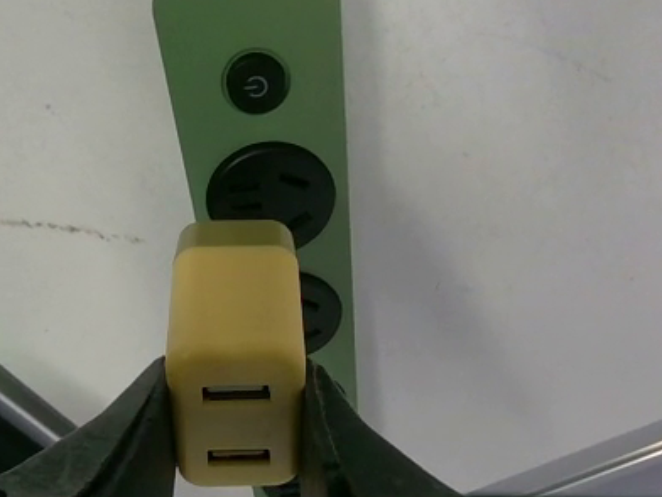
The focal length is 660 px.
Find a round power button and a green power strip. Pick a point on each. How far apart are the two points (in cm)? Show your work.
Round power button: pixel (255, 80), depth ≈ 17.1 cm
Green power strip: pixel (249, 17), depth ≈ 16.2 cm
Gap across the image ≈ 1.3 cm
Depth gap = 17.1 - 16.2 = 0.9 cm
Total distance = √(gap across the image² + depth gap²) = √(1.3² + 0.9²) = 1.6 cm
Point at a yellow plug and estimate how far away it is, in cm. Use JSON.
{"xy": [237, 354], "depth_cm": 12.5}
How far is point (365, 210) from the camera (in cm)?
23.4
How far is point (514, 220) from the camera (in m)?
0.239
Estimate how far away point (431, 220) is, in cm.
23.8
